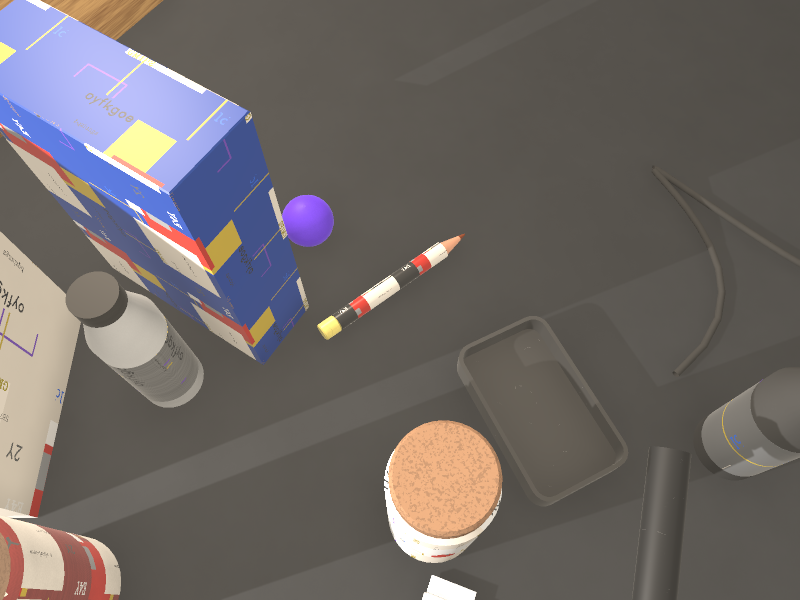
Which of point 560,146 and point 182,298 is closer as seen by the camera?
point 182,298

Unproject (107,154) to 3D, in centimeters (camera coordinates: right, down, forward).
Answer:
(-14.0, -6.9, 30.7)

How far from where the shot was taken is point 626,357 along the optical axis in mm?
503

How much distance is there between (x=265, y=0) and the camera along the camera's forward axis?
681mm

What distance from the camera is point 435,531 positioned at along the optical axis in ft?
1.011

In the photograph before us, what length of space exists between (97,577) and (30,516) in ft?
0.289

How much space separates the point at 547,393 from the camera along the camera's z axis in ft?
1.597

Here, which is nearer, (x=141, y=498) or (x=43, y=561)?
(x=43, y=561)

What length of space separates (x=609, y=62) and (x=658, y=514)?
46.7cm

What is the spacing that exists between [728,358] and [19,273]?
52.1 cm

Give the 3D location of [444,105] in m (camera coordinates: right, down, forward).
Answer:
(0.043, -0.186, 0.616)

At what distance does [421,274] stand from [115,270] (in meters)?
0.256

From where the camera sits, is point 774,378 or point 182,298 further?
point 182,298

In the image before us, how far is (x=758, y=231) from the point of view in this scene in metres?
0.553

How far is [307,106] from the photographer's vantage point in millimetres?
616

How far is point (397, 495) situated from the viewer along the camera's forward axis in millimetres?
315

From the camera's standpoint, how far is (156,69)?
0.331m
